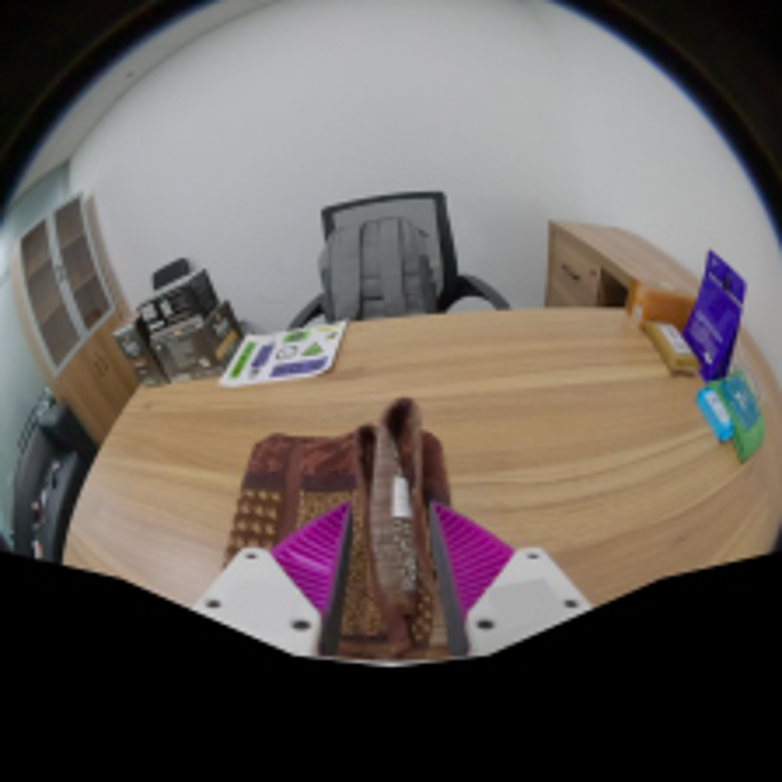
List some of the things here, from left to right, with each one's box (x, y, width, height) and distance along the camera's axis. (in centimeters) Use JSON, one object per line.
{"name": "black box", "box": [112, 318, 56, 70], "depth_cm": 39.3}
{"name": "black box", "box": [136, 269, 84, 63], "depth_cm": 36.7}
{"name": "black box", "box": [150, 300, 94, 84], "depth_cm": 41.3}
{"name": "white printed paper", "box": [220, 321, 126, 67], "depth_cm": 45.2}
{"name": "black office chair", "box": [290, 192, 220, 136], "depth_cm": 85.2}
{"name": "gray backpack", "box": [318, 216, 118, 105], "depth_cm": 79.7}
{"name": "wooden drawer cabinet", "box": [548, 230, 52, 77], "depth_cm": 86.9}

